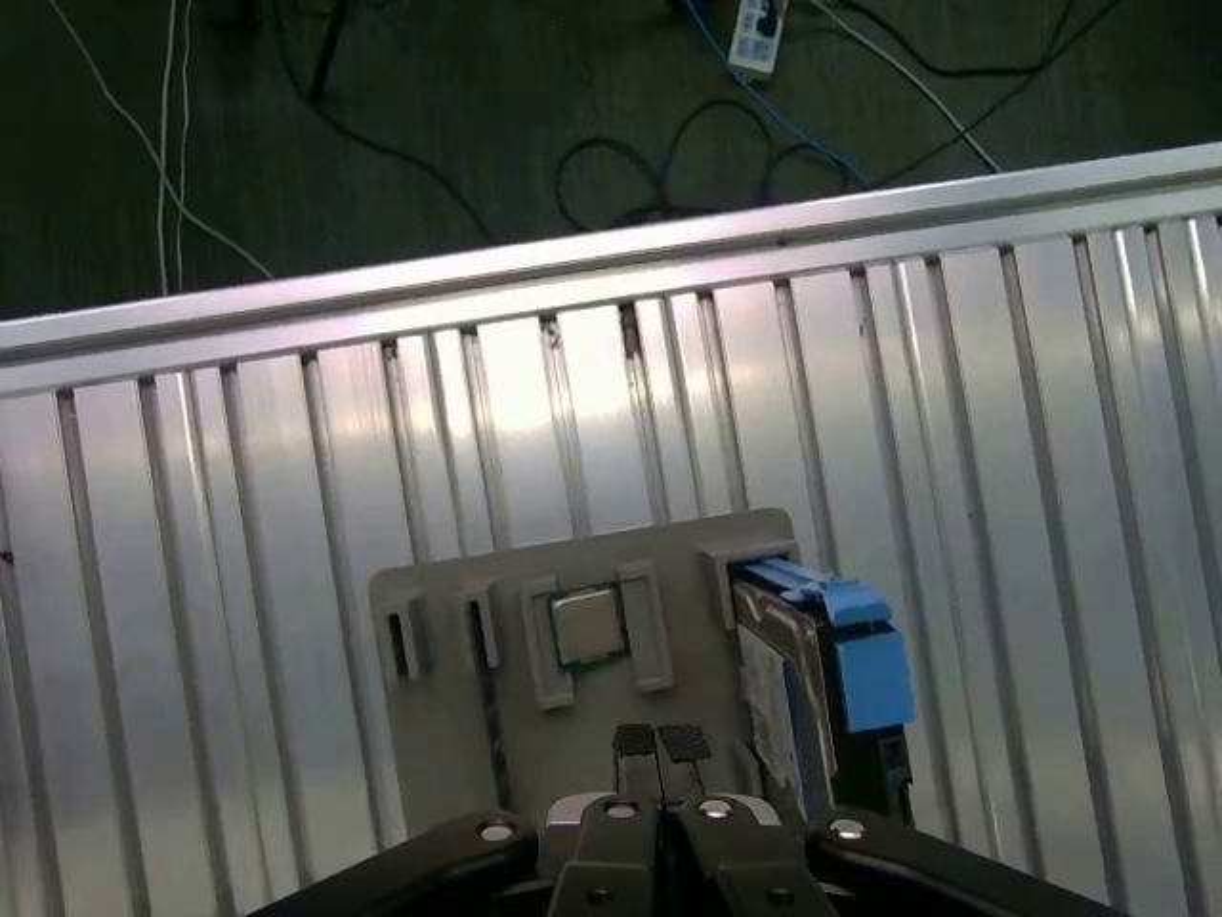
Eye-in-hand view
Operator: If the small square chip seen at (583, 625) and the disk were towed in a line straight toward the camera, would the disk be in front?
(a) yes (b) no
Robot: (a)
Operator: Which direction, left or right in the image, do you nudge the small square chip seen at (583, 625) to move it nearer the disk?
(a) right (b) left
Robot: (a)
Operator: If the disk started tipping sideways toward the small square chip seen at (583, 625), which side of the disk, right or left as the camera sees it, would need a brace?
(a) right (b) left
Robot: (b)
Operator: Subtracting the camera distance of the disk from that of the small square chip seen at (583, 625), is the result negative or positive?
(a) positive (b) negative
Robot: (a)
